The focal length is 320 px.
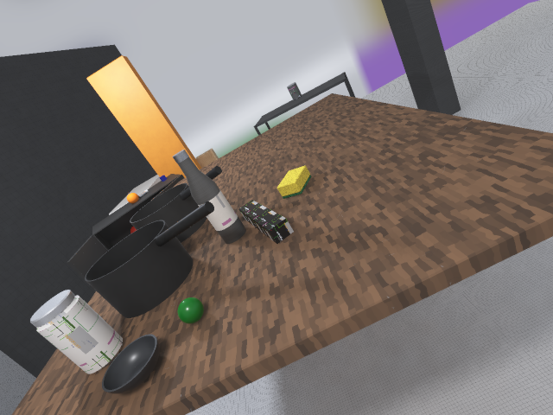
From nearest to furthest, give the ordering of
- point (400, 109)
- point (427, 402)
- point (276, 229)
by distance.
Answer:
point (276, 229) → point (400, 109) → point (427, 402)

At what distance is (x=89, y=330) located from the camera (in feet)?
1.793

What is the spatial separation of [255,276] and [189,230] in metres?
0.413

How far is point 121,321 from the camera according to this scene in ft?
2.252

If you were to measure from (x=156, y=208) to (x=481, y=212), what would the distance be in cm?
91.7

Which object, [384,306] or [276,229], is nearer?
[384,306]

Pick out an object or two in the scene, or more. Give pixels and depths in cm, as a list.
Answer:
- sponge (294, 182): 75.9 cm
- bottle (212, 194): 69.0 cm
- pot (146, 268): 63.9 cm
- jar (78, 331): 53.4 cm

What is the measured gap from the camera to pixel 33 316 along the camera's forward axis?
53.1 centimetres

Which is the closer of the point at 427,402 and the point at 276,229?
the point at 276,229

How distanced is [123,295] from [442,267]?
579 millimetres

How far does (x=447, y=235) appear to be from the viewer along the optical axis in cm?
41.7

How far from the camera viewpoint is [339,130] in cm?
105.7

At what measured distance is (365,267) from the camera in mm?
445

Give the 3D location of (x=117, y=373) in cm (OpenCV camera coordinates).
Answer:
(-25.3, 26.3, 50.3)

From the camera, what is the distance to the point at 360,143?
2.793 ft

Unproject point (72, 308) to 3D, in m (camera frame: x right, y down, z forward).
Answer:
(-0.344, 0.170, 0.534)

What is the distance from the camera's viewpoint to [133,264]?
625 mm

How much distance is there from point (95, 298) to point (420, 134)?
944 millimetres
